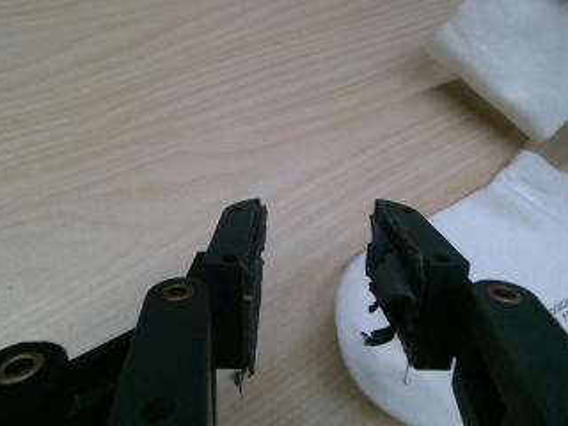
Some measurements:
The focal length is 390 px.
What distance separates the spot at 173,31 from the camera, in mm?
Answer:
Around 234 millimetres
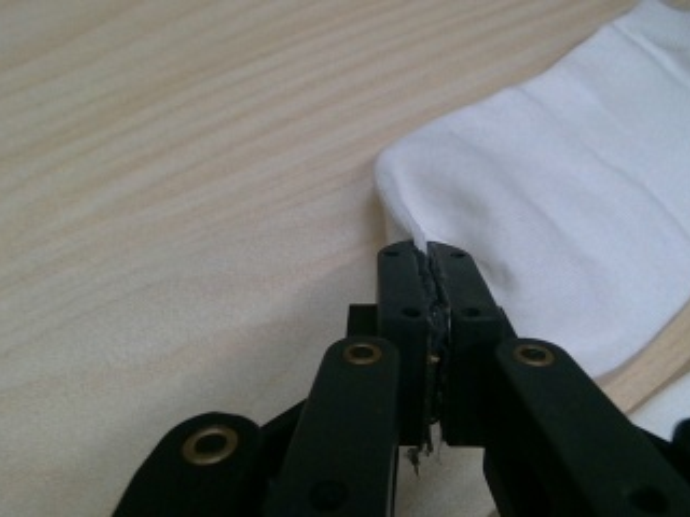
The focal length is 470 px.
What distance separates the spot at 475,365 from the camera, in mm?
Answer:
Around 76 millimetres
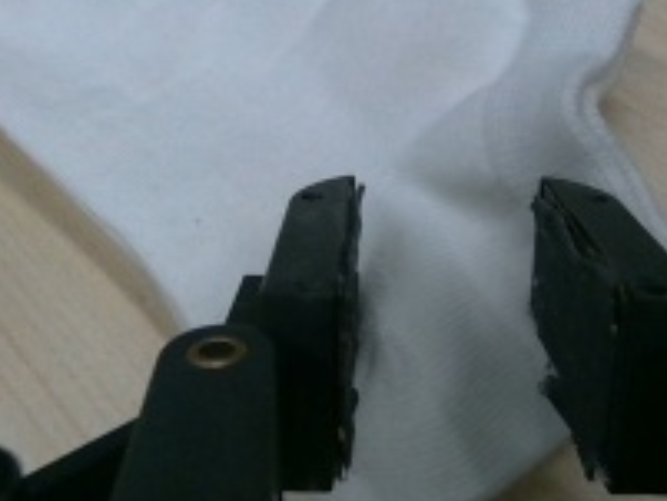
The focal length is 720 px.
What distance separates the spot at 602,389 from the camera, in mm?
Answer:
Around 74 millimetres
